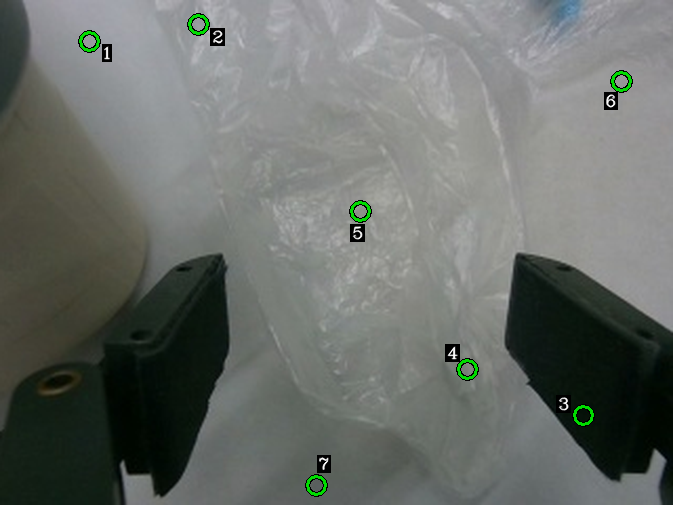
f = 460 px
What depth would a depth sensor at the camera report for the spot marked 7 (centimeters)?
Roughly 11.3 cm
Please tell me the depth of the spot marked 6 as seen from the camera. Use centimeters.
Roughly 15.9 cm
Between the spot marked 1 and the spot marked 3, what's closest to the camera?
The spot marked 3
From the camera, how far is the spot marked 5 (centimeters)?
Roughly 14.3 cm
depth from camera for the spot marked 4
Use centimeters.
Roughly 12.4 cm
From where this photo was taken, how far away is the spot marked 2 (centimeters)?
Roughly 17.4 cm
